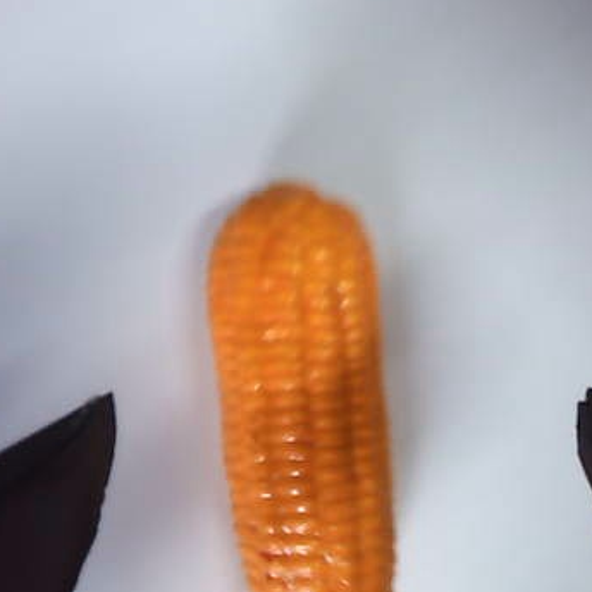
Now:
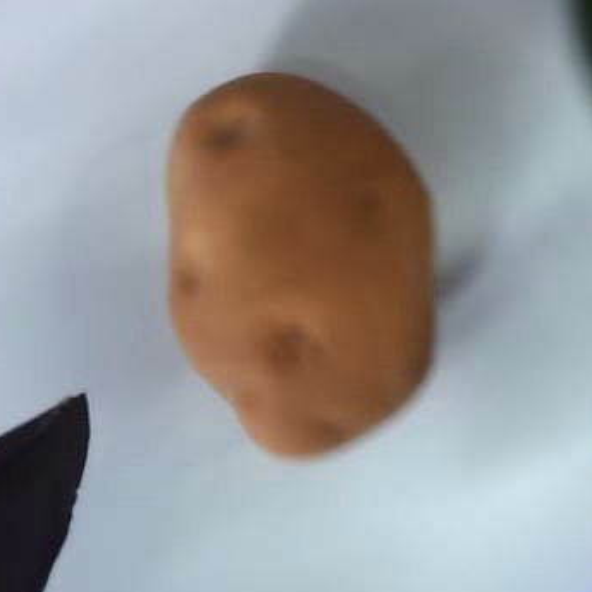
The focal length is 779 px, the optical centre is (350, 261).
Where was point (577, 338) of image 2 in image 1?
out of view
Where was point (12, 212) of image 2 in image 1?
out of view
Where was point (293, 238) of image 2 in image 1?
out of view
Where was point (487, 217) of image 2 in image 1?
out of view
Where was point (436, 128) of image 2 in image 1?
out of view
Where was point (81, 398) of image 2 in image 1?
on the gripper
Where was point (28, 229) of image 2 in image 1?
out of view
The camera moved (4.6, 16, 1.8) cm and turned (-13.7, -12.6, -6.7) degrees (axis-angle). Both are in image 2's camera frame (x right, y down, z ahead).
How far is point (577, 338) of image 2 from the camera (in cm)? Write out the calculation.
Same point in image 1: out of view, so can't triangulate
Depth by eye ~ 23.4 cm
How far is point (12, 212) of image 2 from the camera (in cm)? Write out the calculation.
Same point in image 1: out of view, so can't triangulate
Depth by eye ~ 22.8 cm
